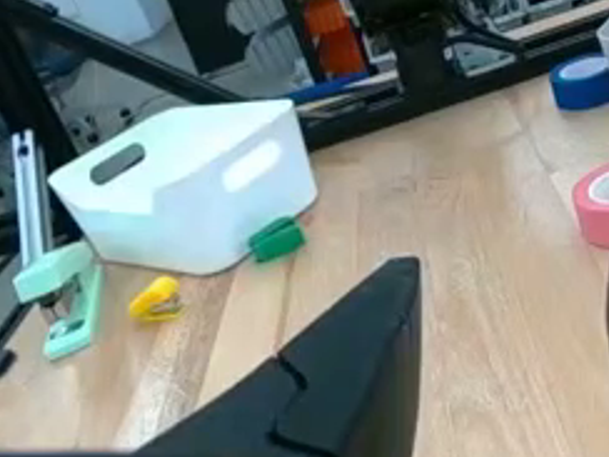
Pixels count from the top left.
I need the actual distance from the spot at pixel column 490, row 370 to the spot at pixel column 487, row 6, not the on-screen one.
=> 203.1 cm
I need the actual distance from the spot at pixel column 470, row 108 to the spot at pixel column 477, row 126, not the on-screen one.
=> 5.0 cm
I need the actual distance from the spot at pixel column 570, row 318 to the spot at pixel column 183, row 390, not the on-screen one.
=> 22.6 cm
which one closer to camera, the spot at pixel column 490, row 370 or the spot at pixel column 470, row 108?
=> The spot at pixel column 490, row 370
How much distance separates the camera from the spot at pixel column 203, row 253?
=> 61.2 cm
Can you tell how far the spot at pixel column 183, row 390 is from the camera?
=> 49.0 cm
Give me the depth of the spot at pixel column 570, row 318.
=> 40.0 cm
